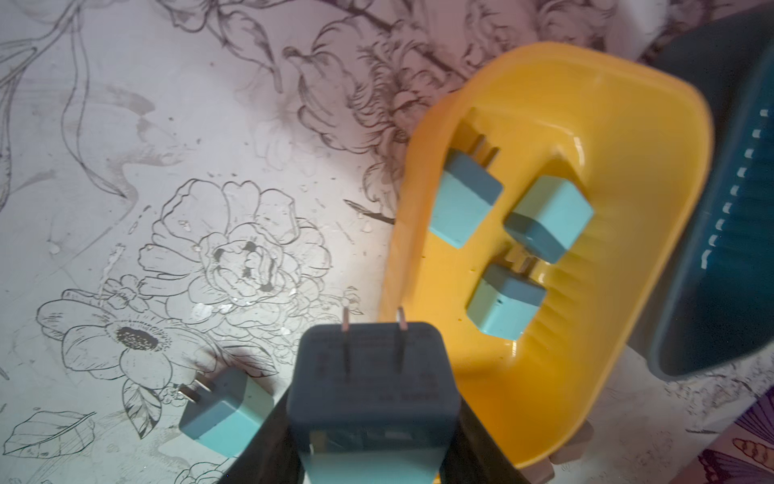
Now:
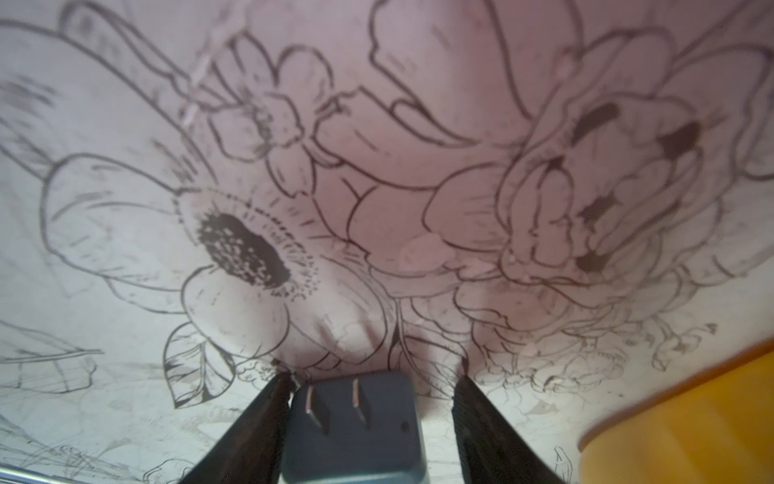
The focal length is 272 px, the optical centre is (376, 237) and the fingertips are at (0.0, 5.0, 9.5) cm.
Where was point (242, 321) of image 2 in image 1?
[149, 369]
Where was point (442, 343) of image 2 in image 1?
[242, 344]
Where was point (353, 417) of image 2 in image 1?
[208, 393]
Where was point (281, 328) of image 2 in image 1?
[168, 366]
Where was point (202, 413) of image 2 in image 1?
[156, 437]
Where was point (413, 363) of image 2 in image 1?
[238, 359]
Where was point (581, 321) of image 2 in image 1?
[291, 309]
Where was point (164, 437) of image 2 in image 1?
[143, 467]
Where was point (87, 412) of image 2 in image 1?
[96, 461]
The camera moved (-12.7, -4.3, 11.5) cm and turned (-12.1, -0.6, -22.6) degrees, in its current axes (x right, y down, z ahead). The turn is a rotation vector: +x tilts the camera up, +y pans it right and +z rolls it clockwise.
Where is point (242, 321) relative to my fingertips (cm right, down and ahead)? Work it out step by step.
Same point in image 1: (149, 369)
Lens distortion: small, but non-square pixels can throw off triangulation
Estimated depth ≈ 7.8 cm
Right of the camera = (x - centre x) × depth / focal length = (242 - 376) × 7.8 / 272 = -3.8 cm
Down from the camera = (y - centre y) × depth / focal length = (321 - 237) × 7.8 / 272 = 2.4 cm
From the fingertips = (right, down, depth) - fingertips = (-3.8, 2.4, 7.8) - (0.0, 5.0, 9.5) = (-3.8, -2.6, -1.7) cm
Between the fingers? no
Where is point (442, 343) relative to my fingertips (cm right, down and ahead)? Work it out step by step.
Same point in image 1: (242, 344)
Lens distortion: small
Without the rotation = (242, 344) rotated by (12.1, 0.6, 22.6) degrees = (232, 228)
Disparity in x = 232 - 442 = -210 px
Pixels from centre = 232 - 376 = -144 px
Depth = (focal length × move right - pixels from centre × move ahead) / disparity = (272 × (-12.7) - (-144) × 11.5) / (-210) = (-3454.4 - (-1656)) / (-210) = -1798.4 / (-210) = 8.6 cm
Right of the camera ≈ 2.1 cm
Down from the camera ≈ 3.1 cm
From the fingertips = (right, down, depth) - fingertips = (2.1, 3.1, 8.6) - (0.0, 5.0, 9.5) = (2.1, -1.9, -0.9) cm
Between the fingers? no
